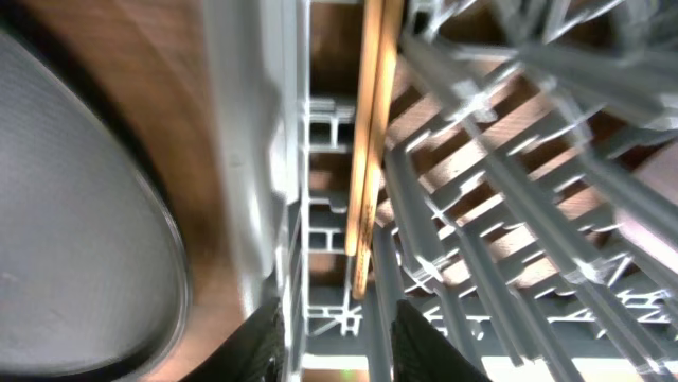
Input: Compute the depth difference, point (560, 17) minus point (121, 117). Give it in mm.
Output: My estimate is -40 mm.
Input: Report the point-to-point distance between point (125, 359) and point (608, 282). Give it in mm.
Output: ~372 mm
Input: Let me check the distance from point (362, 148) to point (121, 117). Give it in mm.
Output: approx 128 mm
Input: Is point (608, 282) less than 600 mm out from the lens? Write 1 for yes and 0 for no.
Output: 1
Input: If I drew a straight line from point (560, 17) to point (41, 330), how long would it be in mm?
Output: Looks like 394 mm.
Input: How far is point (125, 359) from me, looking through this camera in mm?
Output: Approximately 287 mm.
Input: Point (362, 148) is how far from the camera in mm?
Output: Depth: 164 mm.
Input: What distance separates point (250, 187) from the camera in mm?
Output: I'd estimate 84 mm.
